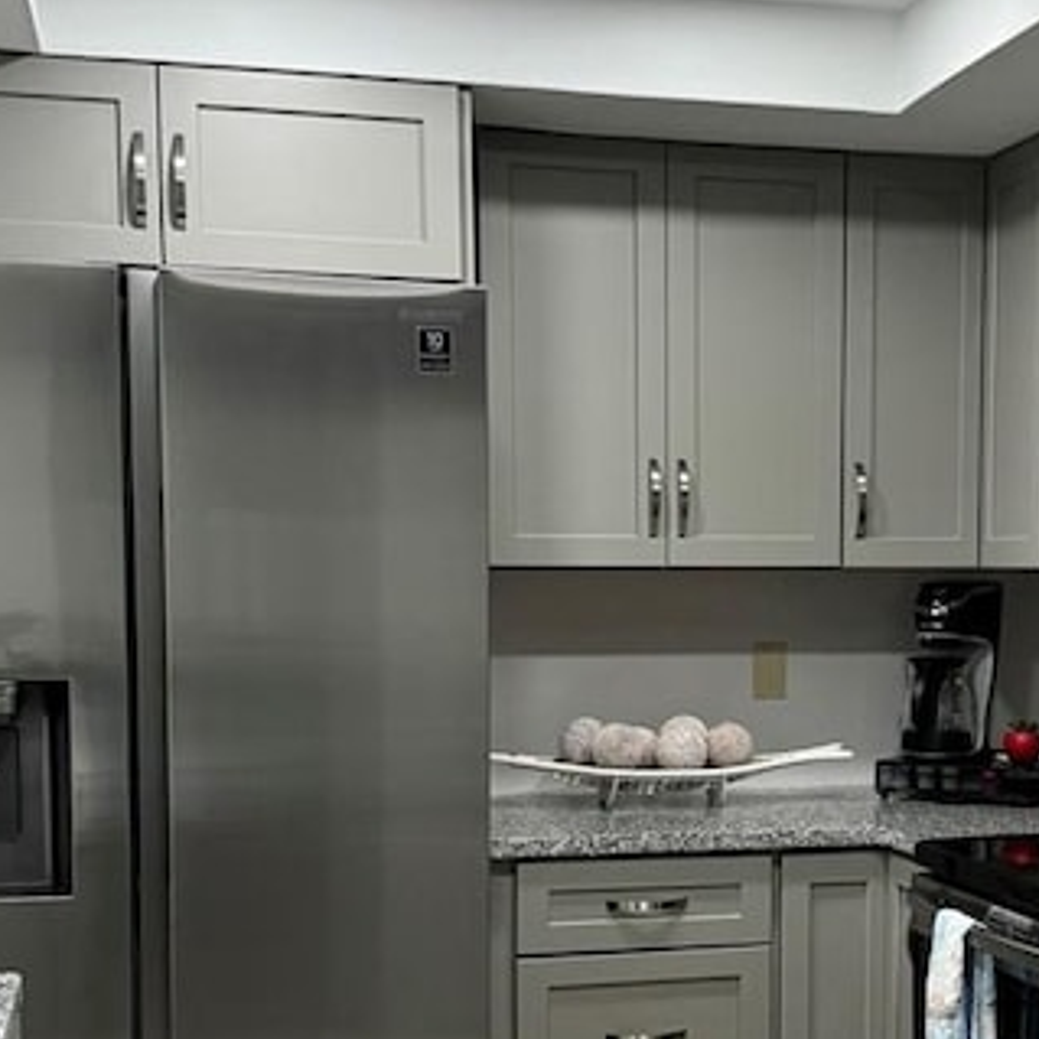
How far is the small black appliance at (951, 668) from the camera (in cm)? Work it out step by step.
Edges: (959, 578), (945, 757)
Actual span ≈ 36.7 cm
Span in pixels = √((959 - 945)² + (757 - 578)²) = 180 px
Focal length ≈ 2000 px
Distance = focal length · actual span / span in pixels = 2000 · 36.7 / 180 = 407.8 cm
